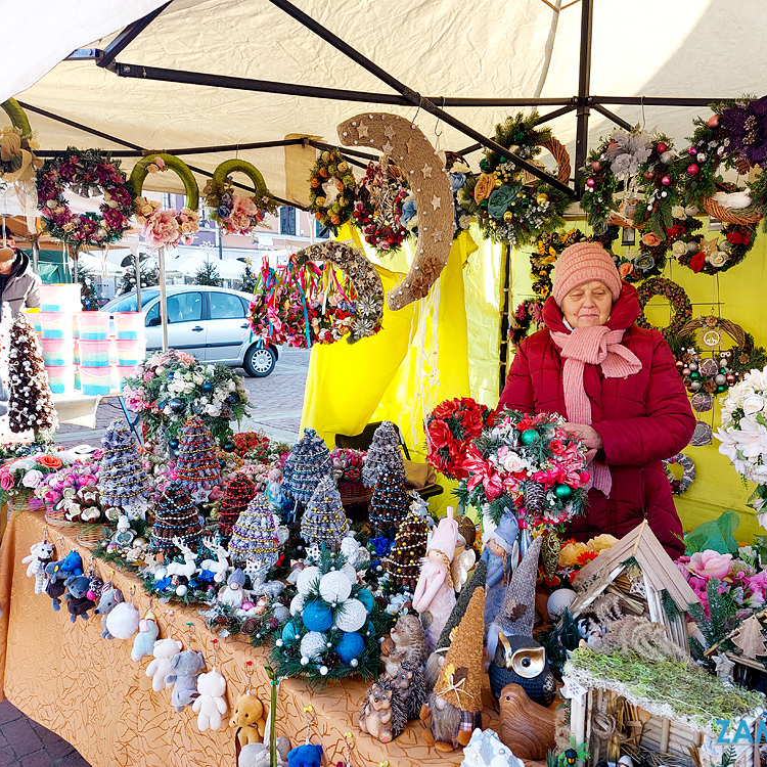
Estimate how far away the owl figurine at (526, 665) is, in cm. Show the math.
Endpoints: (499, 633), (549, 705)
True size ≈ 18.9 cm
Apparent size = √((549 − 499)² + (705 − 633)²) = 88 px
Focal length ≈ 610 px
Depth = focal length × true size ÷ apparent size = 610 × 18.9 ÷ 88 = 131.0 cm
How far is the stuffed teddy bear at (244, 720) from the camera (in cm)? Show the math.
Endpoints: (246, 693), (246, 745)
True size ≈ 14.5 cm
Apparent size = 745 − 693 = 52 px
Depth = focal length × true size ÷ apparent size = 610 × 14.5 ÷ 52 = 170.1 cm
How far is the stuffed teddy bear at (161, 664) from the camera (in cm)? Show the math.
Endpoints: (169, 637), (156, 691)
True size ≈ 18.7 cm
Apparent size = √((169 − 156)² + (691 − 637)²) = 56 px
Depth = focal length × true size ÷ apparent size = 610 × 18.7 ÷ 56 = 203.7 cm
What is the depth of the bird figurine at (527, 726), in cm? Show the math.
Endpoints: (519, 685), (519, 758)
True size ≈ 14.8 cm
Apparent size = 758 − 685 = 73 px
Depth = focal length × true size ÷ apparent size = 610 × 14.8 ÷ 73 = 123.7 cm
